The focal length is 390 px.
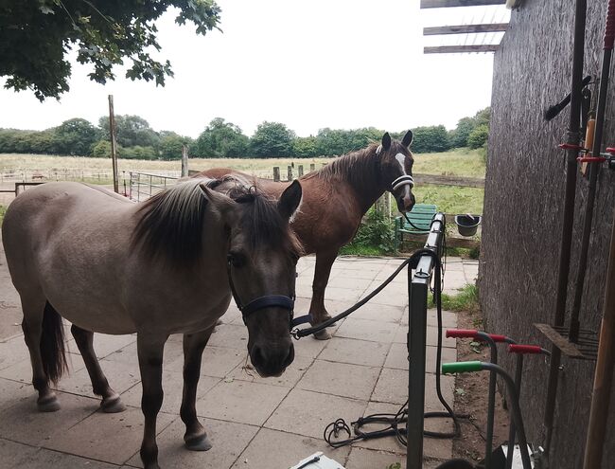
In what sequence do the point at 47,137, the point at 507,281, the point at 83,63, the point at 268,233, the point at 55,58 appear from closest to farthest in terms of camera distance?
the point at 268,233, the point at 507,281, the point at 55,58, the point at 83,63, the point at 47,137

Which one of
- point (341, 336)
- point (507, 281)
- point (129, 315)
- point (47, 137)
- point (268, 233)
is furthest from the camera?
point (47, 137)

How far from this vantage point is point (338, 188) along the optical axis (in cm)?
436

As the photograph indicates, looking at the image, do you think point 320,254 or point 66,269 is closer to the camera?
point 66,269

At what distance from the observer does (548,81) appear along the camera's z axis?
7.00 feet

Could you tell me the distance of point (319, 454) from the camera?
6.52 feet

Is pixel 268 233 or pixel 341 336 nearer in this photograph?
pixel 268 233

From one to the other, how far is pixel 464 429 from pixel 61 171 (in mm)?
28185

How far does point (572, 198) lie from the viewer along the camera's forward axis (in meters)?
1.41

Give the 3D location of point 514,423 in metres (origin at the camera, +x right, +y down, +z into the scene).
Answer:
(0.62, 0.56, 1.17)

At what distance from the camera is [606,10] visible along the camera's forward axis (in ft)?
4.50

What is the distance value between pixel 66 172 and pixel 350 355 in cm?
2549

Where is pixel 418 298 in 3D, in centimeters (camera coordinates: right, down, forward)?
(32, 18, 111)

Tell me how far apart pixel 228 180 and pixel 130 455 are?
1.77 meters

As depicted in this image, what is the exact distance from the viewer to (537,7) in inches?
96.0

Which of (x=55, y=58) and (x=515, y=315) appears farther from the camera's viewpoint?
(x=55, y=58)

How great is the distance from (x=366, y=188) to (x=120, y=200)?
8.37ft

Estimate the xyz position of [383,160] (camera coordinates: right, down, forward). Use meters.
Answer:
(0.84, -0.81, 4.31)

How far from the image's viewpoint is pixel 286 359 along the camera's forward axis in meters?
1.71

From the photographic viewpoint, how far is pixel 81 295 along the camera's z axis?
2.40m

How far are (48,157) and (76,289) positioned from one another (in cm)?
4729

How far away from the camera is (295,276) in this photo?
1.92 metres

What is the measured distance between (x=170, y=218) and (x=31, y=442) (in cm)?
175
